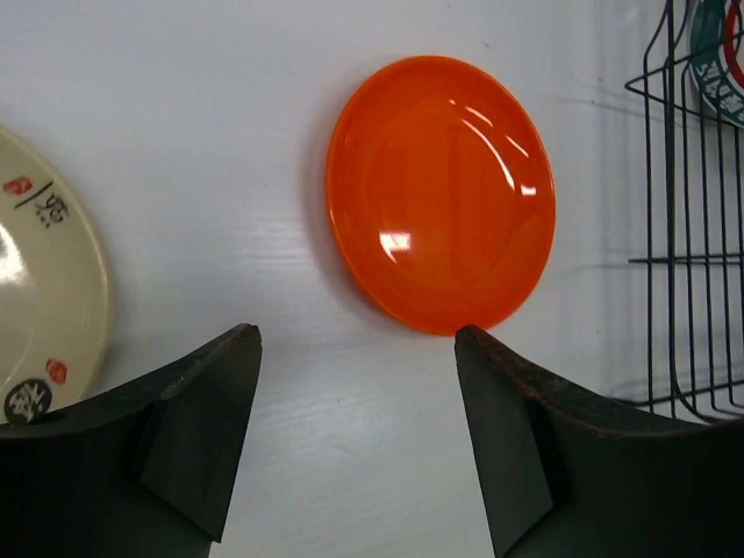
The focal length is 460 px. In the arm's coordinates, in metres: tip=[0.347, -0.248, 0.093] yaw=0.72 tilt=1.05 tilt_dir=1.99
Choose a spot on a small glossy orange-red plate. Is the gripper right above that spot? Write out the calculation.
Small glossy orange-red plate: at (440, 198)
Where the gripper would land: (290, 331)
Gap right in the image ≈ 0.084 m
Gap up in the image ≈ 0.073 m
Image right, in the arm's axes = (cos(yaw), sin(yaw)) = (cos(0.72), sin(0.72)) = (0.752, 0.659)
Image up, in the arm's axes = (-sin(yaw), cos(yaw)) = (-0.659, 0.752)
Move = gap right × image right + gap up × image up = 0.084 × (0.752, 0.659) + 0.073 × (-0.659, 0.752) = (0.015, 0.110) m
Goal = tip + move = (0.347, -0.248) + (0.015, 0.110) = (0.362, -0.138) m
Length of the move = √(0.015² + 0.110²) = 0.111 m
Lined up (within 0.02 m)? 0.111 ≥ 0.02, so no
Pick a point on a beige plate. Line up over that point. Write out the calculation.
Beige plate: at (55, 305)
Where the gripper would land: (290, 331)
Gap right in the image ≈ -0.093 m
Gap up in the image ≈ 0.011 m
Image right, in the arm's axes = (cos(yaw), sin(yaw)) = (cos(0.72), sin(0.72)) = (0.752, 0.659)
Image up, in the arm's axes = (-sin(yaw), cos(yaw)) = (-0.659, 0.752)
Move = gap right × image right + gap up × image up = -0.093 × (0.752, 0.659) + 0.011 × (-0.659, 0.752) = (-0.077, -0.053) m
Goal = tip + move = (0.347, -0.248) + (-0.077, -0.053) = (0.270, -0.301) m
Length of the move = √((-0.077)² + (-0.053)²) = 0.093 m
Lined up before moving (within 0.02 m)? 0.093 ≥ 0.02, so no
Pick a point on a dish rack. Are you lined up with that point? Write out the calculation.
Dish rack: at (693, 258)
Where the gripper would land: (290, 331)
Gap right in the image ≈ 0.334 m
Gap up in the image ≈ 0.054 m
Image right, in the arm's axes = (cos(yaw), sin(yaw)) = (cos(0.72), sin(0.72)) = (0.752, 0.659)
Image up, in the arm's axes = (-sin(yaw), cos(yaw)) = (-0.659, 0.752)
Move = gap right × image right + gap up × image up = 0.334 × (0.752, 0.659) + 0.054 × (-0.659, 0.752) = (0.216, 0.261) m
Goal = tip + move = (0.347, -0.248) + (0.216, 0.261) = (0.563, 0.013) m
Length of the move = √(0.216² + 0.261²) = 0.339 m
Lined up (within 0.02 m)? 0.339 ≥ 0.02, so no
